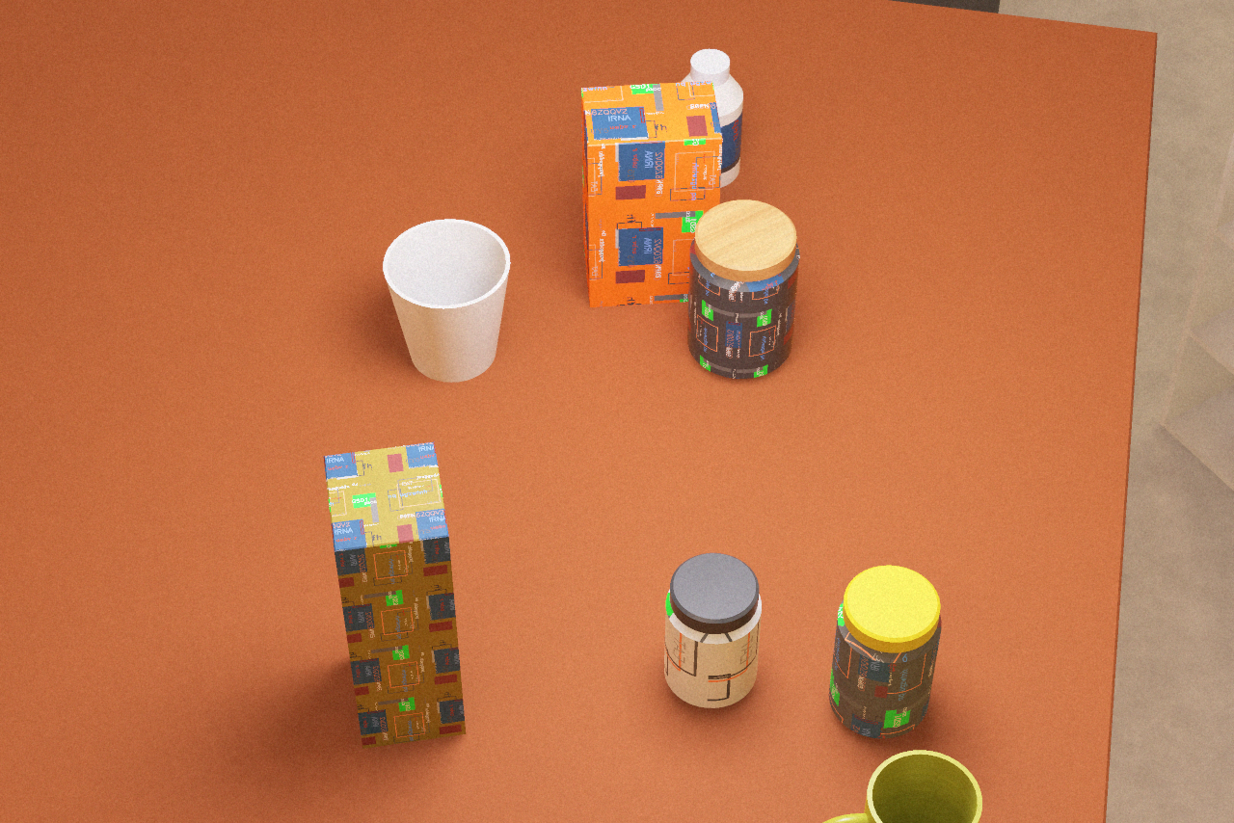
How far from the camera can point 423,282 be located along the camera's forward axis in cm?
173.5

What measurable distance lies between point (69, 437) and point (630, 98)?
1.544 feet

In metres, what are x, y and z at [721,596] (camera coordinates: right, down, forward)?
(0.066, 0.116, 1.476)

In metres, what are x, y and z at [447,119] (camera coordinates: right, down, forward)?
(-0.138, -0.239, 1.922)

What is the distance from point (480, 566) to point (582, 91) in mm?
353

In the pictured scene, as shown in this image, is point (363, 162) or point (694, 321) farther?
point (363, 162)

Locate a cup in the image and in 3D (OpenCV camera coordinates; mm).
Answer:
[448, 278], at (-124, -98, 1741)

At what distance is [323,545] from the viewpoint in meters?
1.626

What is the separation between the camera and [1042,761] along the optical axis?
1.508 metres

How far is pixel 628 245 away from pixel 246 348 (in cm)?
29.4

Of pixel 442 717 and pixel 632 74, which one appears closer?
pixel 442 717

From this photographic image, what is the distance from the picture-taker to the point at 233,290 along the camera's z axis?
5.876 feet

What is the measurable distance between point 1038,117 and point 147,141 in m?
0.724

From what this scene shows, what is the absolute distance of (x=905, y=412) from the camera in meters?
1.707

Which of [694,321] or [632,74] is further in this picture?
[632,74]

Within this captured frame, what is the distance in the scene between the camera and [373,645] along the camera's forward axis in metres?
1.434

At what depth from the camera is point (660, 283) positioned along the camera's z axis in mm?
1765

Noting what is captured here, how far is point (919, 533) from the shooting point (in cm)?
163.3
